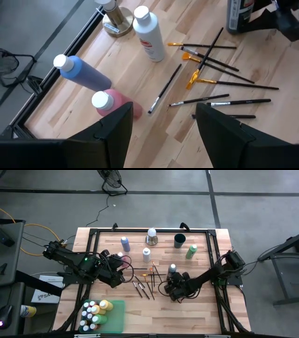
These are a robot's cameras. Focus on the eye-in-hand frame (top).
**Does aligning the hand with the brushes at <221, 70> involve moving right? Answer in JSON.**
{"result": true}

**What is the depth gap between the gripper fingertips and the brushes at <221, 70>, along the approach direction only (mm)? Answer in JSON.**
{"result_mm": 258}

